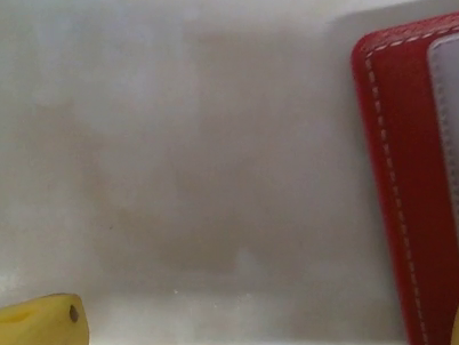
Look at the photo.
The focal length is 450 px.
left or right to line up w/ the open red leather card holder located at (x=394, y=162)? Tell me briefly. The answer is right.
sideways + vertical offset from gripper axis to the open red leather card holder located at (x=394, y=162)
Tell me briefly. Shift 26 mm to the right and 29 mm up.
